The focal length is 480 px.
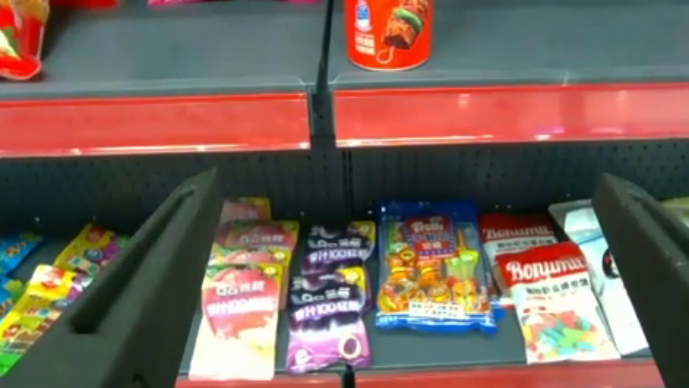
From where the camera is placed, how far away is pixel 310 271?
0.716 m

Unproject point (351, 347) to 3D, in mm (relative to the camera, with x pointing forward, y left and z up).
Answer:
(613, -14, -203)

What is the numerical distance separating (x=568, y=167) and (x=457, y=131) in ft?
1.656

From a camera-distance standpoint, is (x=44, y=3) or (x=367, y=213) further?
(x=367, y=213)

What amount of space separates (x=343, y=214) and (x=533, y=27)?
48.3 centimetres

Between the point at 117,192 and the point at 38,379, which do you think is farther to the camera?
the point at 117,192

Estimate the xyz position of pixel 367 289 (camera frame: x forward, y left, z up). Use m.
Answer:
(0.682, -0.039, -0.140)

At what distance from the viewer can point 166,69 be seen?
0.368 metres

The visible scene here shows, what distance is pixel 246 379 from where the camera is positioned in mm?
606

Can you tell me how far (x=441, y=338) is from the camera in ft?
2.040

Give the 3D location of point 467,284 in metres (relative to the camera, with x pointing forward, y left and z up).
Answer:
(0.655, -0.179, -0.130)

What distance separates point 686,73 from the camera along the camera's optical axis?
318 mm

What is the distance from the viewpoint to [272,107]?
13.33 inches

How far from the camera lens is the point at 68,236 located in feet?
2.684

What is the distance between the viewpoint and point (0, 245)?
0.799 metres

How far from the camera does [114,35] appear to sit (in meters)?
0.432

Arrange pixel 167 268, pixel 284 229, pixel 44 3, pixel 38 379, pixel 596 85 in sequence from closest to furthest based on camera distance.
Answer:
1. pixel 38 379
2. pixel 167 268
3. pixel 596 85
4. pixel 44 3
5. pixel 284 229

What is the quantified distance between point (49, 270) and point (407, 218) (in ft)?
1.811

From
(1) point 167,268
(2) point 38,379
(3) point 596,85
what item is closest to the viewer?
(2) point 38,379

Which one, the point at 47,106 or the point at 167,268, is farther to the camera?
the point at 47,106

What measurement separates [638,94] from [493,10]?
16.1 cm

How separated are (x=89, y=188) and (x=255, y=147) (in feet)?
1.792

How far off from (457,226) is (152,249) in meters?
0.678
